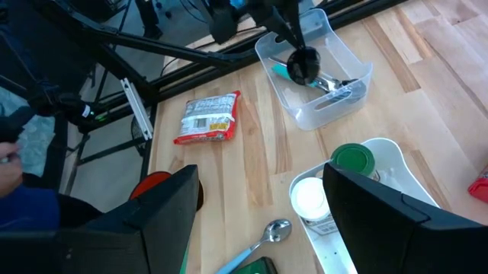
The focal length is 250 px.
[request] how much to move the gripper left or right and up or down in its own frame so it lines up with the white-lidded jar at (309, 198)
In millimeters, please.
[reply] 59 mm to the right / 98 mm down
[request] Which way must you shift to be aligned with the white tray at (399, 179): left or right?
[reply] right
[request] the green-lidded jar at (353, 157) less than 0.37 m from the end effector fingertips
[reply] yes
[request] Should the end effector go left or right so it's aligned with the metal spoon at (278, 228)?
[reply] right
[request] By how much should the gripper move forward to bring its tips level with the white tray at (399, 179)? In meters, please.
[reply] 0.178 m
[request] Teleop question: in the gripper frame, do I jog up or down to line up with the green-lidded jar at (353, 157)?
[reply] down
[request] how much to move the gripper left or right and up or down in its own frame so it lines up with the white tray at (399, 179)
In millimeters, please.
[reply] 188 mm to the right / 107 mm down
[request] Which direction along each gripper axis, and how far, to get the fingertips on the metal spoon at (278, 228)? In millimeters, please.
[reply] 42 mm to the right / 199 mm down / 195 mm forward
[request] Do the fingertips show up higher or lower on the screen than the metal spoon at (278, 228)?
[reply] higher
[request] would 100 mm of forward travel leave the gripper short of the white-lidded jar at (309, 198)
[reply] yes
